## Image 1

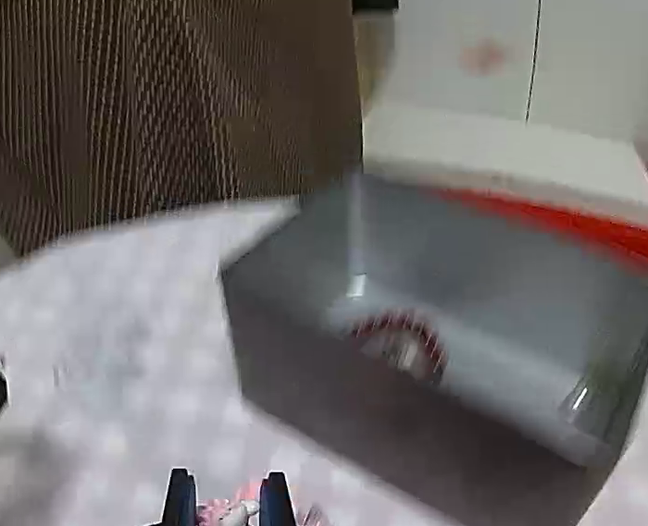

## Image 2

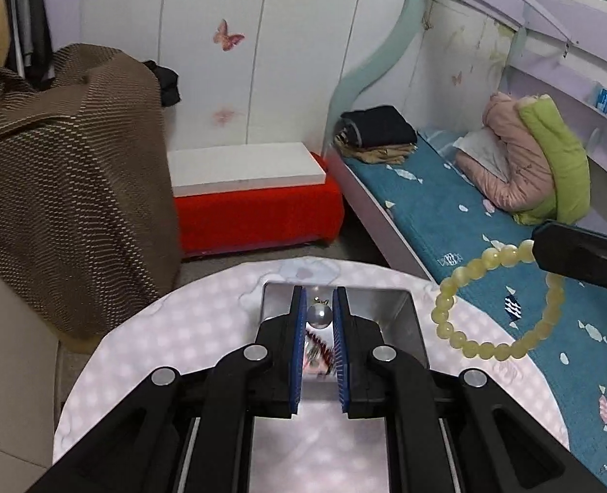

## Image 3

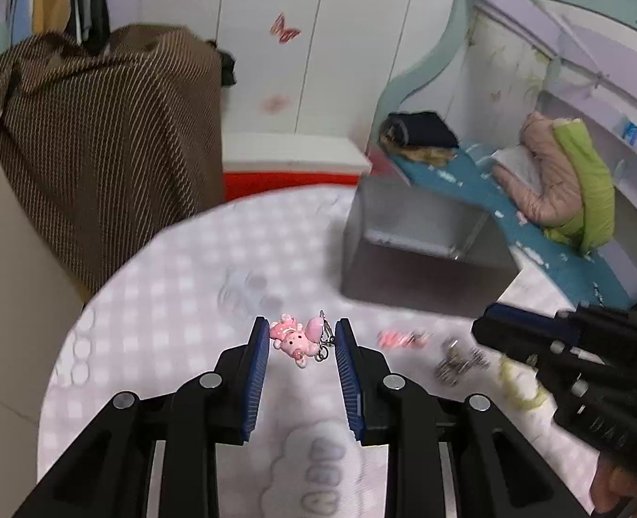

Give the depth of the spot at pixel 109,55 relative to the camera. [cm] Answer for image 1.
60.2 cm.

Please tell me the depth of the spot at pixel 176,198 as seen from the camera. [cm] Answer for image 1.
66.1 cm.

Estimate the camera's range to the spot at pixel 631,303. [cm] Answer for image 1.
19.9 cm.

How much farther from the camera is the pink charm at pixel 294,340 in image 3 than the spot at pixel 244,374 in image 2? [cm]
5.5 cm.

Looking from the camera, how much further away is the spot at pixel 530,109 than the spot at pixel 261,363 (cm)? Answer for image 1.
104.5 cm.

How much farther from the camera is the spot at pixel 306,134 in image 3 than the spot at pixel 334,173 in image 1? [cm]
31.9 cm.

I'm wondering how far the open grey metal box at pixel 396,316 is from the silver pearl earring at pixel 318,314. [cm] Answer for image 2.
20.0 cm.

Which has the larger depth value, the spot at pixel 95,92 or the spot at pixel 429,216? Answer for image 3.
The spot at pixel 95,92.

